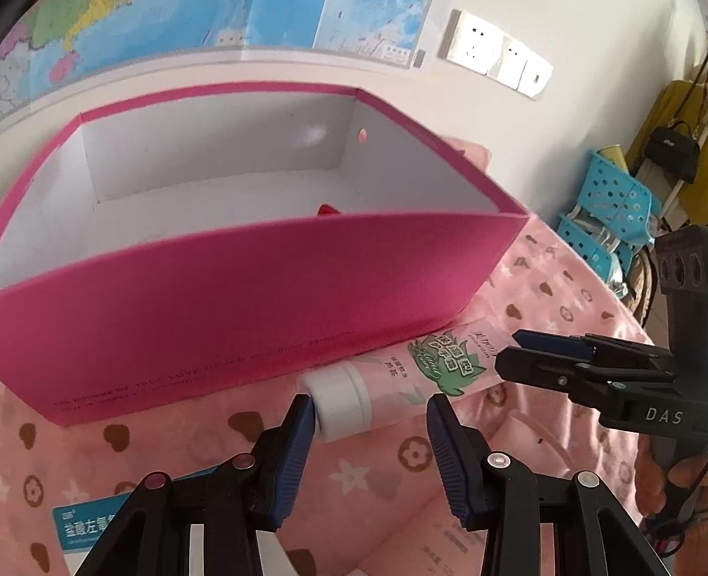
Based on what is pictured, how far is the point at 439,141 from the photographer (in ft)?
0.676

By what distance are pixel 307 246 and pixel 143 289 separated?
0.058 m

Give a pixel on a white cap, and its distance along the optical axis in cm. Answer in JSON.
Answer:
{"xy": [337, 401], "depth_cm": 11.4}

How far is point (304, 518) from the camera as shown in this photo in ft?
0.378

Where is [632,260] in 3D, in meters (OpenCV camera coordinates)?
(0.963, -0.131, 0.760)

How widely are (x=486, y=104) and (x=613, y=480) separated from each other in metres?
0.513

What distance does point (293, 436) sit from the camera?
8.5cm

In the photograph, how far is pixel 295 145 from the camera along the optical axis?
305 mm

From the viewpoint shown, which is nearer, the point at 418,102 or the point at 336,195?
the point at 336,195

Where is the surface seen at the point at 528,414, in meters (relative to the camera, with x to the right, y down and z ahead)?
(0.118, 0.083, 0.173)

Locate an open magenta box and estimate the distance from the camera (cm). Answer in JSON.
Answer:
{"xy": [250, 289], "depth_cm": 10.9}

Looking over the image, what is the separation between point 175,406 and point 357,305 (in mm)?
113

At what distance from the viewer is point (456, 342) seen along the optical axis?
0.491ft

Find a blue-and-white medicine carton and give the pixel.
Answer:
(99,528)

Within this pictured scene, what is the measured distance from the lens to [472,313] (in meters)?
0.230

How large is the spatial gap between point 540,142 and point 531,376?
594 mm

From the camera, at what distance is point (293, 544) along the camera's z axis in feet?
0.342

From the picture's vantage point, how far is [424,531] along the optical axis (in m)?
0.101

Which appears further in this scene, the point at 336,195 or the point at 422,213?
the point at 336,195

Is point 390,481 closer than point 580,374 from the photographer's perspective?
No
